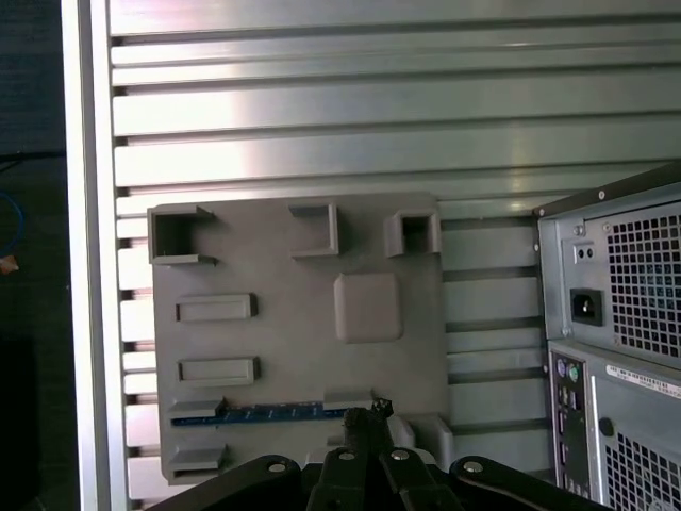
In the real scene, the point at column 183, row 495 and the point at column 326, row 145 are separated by twenty-eight centimetres, point to point.
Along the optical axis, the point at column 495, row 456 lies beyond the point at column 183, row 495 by twenty-three centimetres.
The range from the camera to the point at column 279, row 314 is thirty-two centimetres.
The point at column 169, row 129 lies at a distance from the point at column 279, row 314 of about seventeen centimetres.
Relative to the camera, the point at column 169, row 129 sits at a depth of thirty-three centimetres.
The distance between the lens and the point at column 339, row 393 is thirty-one centimetres.
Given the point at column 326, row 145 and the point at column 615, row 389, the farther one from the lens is the point at column 326, row 145.
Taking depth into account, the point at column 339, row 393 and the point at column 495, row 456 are thirteen centimetres apart.
